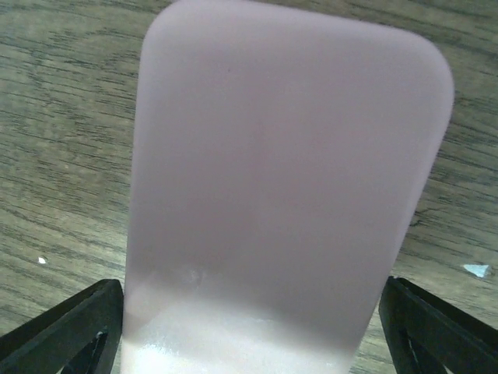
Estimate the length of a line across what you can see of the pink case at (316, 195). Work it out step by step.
Actual span ≈ 6.7 cm
Opposite edges: (131, 184), (416, 202)
Apparent span = √((416 - 131)² + (202 - 184)²) = 286 px
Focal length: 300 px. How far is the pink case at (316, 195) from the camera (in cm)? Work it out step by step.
Distance from the camera = focal length × actual span / apparent span = 300 × 6.7 / 286 = 7.0 cm
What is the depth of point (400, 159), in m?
0.065
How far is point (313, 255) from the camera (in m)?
0.074
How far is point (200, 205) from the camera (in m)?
0.074
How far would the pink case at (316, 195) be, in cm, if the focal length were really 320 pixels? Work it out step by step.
Distance from the camera = focal length × actual span / apparent span = 320 × 6.7 / 286 = 7.5 cm
